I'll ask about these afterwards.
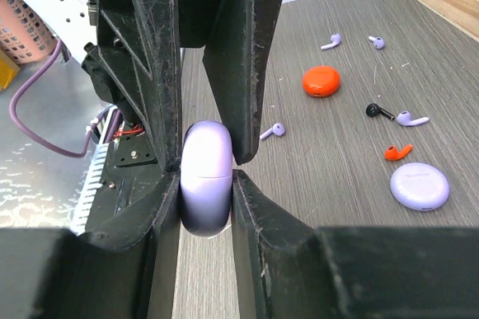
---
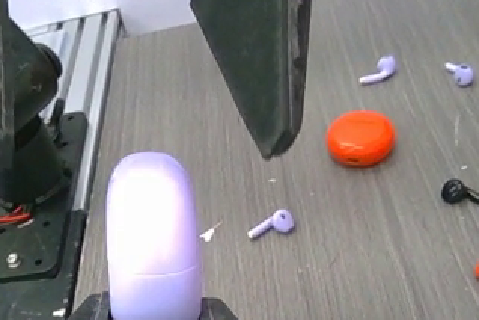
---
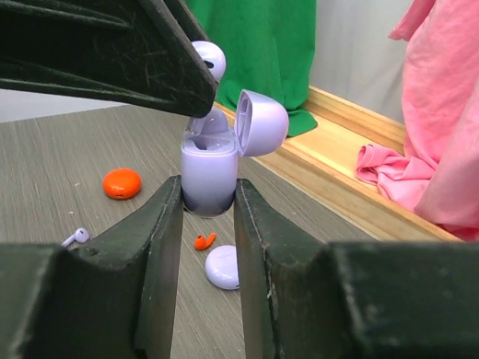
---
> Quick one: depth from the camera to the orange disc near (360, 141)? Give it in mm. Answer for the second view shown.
It's 434 mm away.
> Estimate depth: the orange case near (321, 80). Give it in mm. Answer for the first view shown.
Somewhere near 432 mm.
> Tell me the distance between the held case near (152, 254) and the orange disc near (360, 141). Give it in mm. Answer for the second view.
Around 354 mm, point to point.
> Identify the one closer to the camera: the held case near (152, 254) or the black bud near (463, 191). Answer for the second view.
The held case is closer.
